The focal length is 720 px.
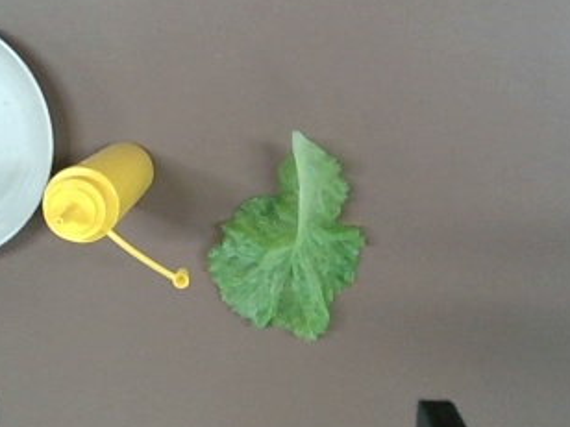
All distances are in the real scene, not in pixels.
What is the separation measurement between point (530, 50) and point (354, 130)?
149 mm

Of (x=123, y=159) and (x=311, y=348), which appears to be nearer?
(x=123, y=159)

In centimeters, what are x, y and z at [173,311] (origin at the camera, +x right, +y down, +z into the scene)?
(-9.3, 8.0, 60.0)

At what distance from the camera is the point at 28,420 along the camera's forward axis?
62.1 cm

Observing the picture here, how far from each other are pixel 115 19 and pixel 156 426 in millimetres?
342

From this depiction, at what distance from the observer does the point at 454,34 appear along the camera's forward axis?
548 mm

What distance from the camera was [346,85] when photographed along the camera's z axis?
557 millimetres

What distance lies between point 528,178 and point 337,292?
178 mm

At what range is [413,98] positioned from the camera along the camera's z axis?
0.560 meters

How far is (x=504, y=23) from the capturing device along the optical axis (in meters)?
0.546

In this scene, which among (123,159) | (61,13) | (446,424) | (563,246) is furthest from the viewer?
(563,246)

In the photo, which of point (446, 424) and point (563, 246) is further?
point (563, 246)

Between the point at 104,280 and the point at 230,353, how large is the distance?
12.1 cm

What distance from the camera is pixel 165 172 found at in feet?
1.879

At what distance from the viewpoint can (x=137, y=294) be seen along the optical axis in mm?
596

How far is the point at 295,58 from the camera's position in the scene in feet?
1.811

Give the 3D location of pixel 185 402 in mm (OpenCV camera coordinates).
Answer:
(-84, 159, 618)

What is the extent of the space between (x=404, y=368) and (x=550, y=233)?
163 mm

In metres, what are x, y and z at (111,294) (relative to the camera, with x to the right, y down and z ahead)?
(-0.144, 0.067, 0.596)

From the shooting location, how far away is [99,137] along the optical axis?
56.6cm

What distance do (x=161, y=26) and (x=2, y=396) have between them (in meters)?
0.343

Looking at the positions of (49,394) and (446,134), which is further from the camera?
(49,394)

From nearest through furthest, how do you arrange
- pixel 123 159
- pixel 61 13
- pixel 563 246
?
pixel 123 159
pixel 61 13
pixel 563 246
